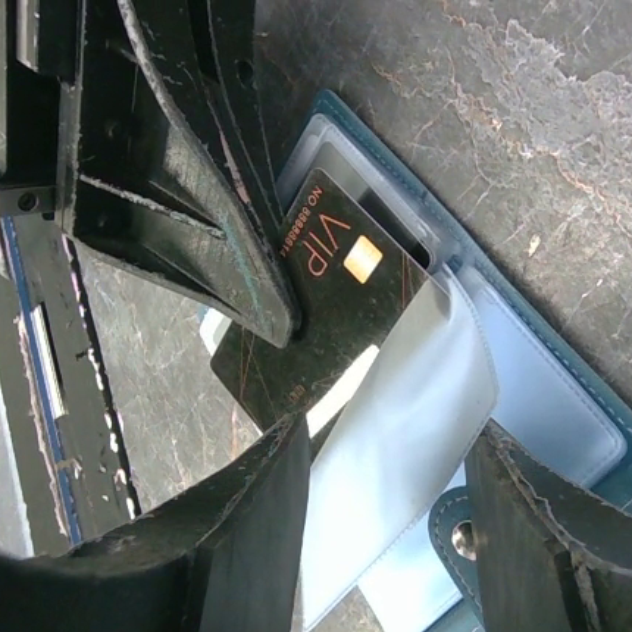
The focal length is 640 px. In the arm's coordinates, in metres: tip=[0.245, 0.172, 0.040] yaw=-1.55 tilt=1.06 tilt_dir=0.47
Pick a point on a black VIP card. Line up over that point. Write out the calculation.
Black VIP card: pixel (354, 275)
Where the gripper would land: (430, 420)
Error right in the picture: about -0.022 m
Error up in the picture: about 0.038 m
Picture right, in the arm's axes = (cos(yaw), sin(yaw)) = (cos(-1.55), sin(-1.55)) = (0.021, -1.000)
Picture up, in the arm's axes = (-sin(yaw), cos(yaw)) = (1.000, 0.021)
Move = error right * picture right + error up * picture up = -0.022 * (0.021, -1.000) + 0.038 * (1.000, 0.021) = (0.038, 0.023) m
Target = tip + move = (0.245, 0.172) + (0.038, 0.023) = (0.283, 0.195) m
Length of the move = sqrt(0.038^2 + 0.023^2) = 0.044 m
Lined up already (within 0.02 m)? 0.044 >= 0.02, so no
